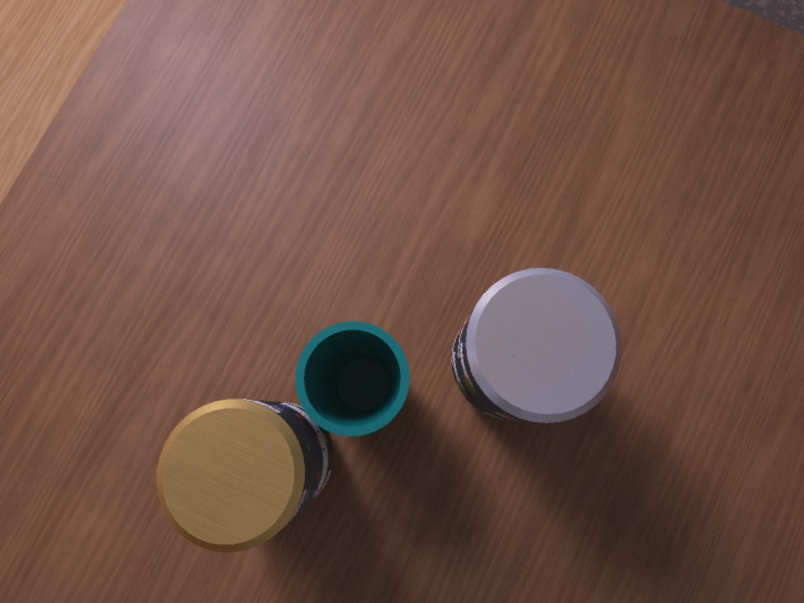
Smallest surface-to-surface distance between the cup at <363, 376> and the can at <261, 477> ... 0.5 cm
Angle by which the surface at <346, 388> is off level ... 0 deg
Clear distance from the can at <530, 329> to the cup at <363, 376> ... 2.8 cm
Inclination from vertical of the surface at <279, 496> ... 90 deg
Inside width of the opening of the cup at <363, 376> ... 4.9 cm
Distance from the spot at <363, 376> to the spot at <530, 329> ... 13.9 cm
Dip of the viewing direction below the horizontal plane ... 80 deg
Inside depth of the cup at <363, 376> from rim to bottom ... 8.0 cm
